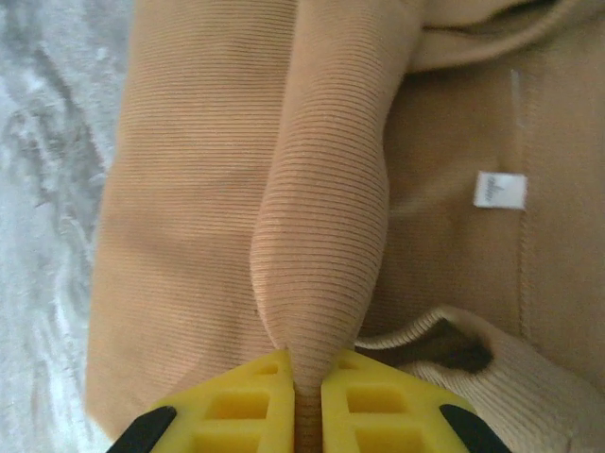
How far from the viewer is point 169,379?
13.0 centimetres

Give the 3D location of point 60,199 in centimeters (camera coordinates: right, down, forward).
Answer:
(-16.2, -1.8, 24.4)

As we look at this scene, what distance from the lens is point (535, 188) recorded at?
121 millimetres

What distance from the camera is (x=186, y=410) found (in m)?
0.06

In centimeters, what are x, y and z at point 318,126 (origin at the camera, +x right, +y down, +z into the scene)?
(0.4, -2.6, 9.6)

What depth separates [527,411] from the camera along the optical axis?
96 millimetres

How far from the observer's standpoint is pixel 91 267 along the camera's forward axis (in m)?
0.22

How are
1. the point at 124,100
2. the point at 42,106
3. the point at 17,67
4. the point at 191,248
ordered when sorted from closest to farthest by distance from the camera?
the point at 191,248, the point at 124,100, the point at 42,106, the point at 17,67

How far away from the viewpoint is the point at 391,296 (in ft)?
0.41

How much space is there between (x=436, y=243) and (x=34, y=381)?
242mm

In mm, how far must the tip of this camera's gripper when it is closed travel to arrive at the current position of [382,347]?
31

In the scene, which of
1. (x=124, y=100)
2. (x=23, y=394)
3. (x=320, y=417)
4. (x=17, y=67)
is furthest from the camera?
(x=17, y=67)

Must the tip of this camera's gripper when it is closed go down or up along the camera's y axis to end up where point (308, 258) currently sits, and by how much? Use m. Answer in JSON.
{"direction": "up", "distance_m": 0.028}

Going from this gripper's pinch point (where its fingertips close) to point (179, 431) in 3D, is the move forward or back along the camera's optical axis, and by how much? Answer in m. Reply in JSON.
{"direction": "back", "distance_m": 0.036}

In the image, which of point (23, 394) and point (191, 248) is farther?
point (23, 394)

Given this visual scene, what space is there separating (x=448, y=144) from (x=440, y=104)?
0.64 inches

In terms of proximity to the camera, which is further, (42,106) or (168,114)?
(42,106)

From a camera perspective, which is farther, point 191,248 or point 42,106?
point 42,106

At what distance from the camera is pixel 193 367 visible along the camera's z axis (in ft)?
0.41

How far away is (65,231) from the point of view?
235 mm

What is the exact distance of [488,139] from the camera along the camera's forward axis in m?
0.13

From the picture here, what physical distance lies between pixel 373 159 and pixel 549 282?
72 mm

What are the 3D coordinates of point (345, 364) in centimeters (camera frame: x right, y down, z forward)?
(0.9, 3.0, 8.0)

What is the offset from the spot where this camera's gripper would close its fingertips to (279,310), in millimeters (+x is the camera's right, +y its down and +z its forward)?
(-7, -17, -11)

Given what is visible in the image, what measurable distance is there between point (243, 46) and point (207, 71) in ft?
0.06

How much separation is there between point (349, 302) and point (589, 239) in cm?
8.7

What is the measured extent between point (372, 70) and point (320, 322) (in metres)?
0.07
